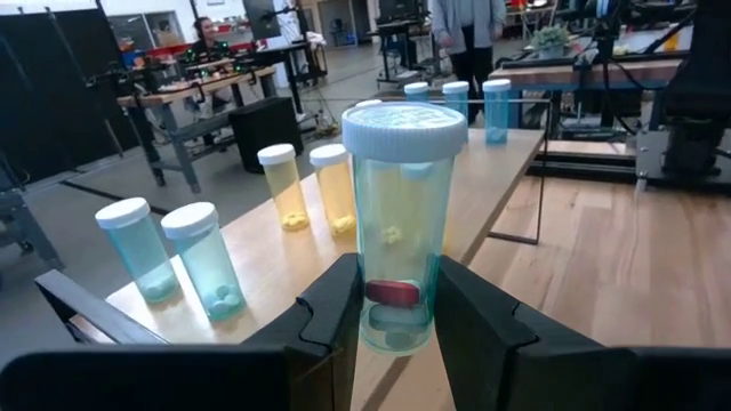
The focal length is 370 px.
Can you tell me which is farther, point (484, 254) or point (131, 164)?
point (131, 164)

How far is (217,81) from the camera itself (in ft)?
10.720

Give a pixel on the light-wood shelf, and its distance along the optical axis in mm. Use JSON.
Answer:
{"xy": [286, 247], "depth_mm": 265}

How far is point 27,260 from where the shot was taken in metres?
2.441

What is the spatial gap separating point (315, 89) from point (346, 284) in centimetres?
545.5

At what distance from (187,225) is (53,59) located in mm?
4595

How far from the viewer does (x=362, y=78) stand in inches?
222.02

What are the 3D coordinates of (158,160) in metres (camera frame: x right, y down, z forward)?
(-1.981, -0.454, 3.473)

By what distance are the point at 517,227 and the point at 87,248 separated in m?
2.868

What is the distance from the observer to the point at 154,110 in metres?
3.063

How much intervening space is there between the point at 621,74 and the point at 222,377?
167.1 centimetres

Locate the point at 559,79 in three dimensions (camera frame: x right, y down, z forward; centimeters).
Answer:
(75.9, -51.3, 145.8)

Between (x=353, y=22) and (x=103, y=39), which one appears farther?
(x=353, y=22)

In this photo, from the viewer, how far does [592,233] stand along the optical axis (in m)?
0.468

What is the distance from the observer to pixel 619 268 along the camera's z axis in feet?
1.322

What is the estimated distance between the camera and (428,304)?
95 mm

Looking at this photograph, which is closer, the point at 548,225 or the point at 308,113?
the point at 548,225

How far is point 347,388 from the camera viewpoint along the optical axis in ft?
0.242
